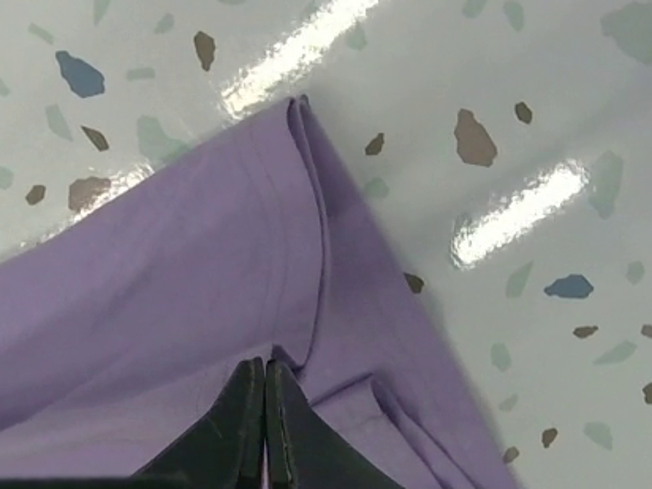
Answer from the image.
Question: What distance separates the surface at column 261, row 239 from the camera?
A. 0.234 metres B. 0.509 metres C. 1.110 metres
Answer: A

Question: Camera distance of the surface at column 401, row 439?
A. 0.110 metres B. 0.242 metres
Answer: B

Question: Estimate how far the surface at column 478, row 374 lies from the surface at column 271, row 45 in the physical scene.
A. 0.143 metres B. 0.269 metres
Answer: A

Question: Range to the surface at column 271, row 45?
A. 0.103 metres B. 0.470 metres C. 0.221 metres
Answer: C

Question: Which is the more faraway one, the surface at column 478, row 374 or the surface at column 309, row 421?
A. the surface at column 309, row 421 B. the surface at column 478, row 374
Answer: B

